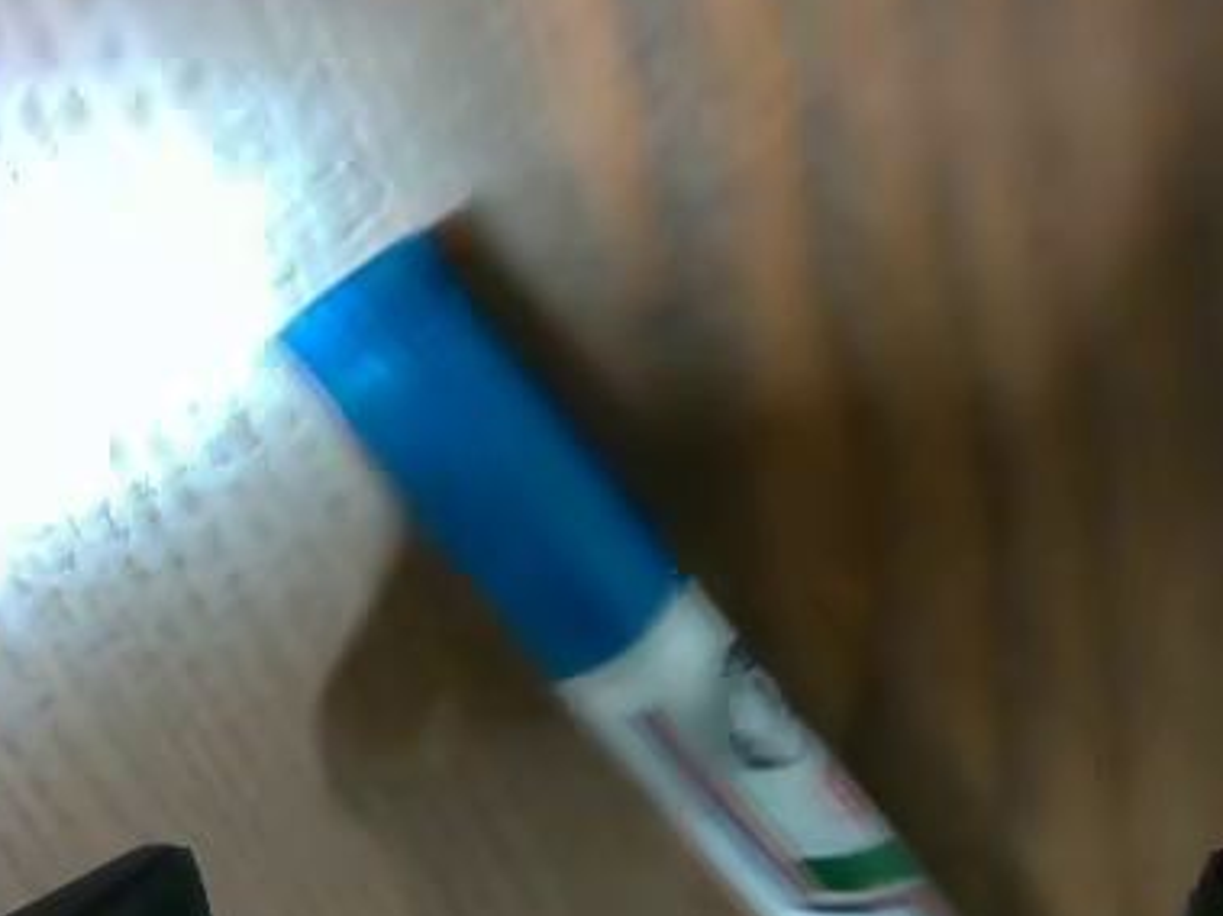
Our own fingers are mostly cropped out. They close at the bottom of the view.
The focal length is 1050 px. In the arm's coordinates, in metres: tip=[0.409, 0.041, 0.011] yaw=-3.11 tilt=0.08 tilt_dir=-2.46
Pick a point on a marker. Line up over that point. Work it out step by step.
Marker: at (614, 685)
Spot straight below the gripper: (667, 833)
Gap right in the picture ≈ -0.005 m
Gap up in the picture ≈ 0.018 m
Picture right, in the arm's axes = (cos(yaw), sin(yaw)) = (cos(-3.11), sin(-3.11)) = (-1.000, -0.032)
Picture up, in the arm's axes = (-sin(yaw), cos(yaw)) = (0.032, -1.000)
Move = gap right × picture right + gap up × picture up = -0.005 × (-1.000, -0.032) + 0.018 × (0.032, -1.000) = (0.006, -0.018) m
Target = tip + move = (0.409, 0.041) + (0.006, -0.018) = (0.415, 0.023) m
Distance to move = √(0.006² + (-0.018)²) = 0.019 m
Lined up to begin with (within 0.02 m)? 0.019 < 0.02, so yes
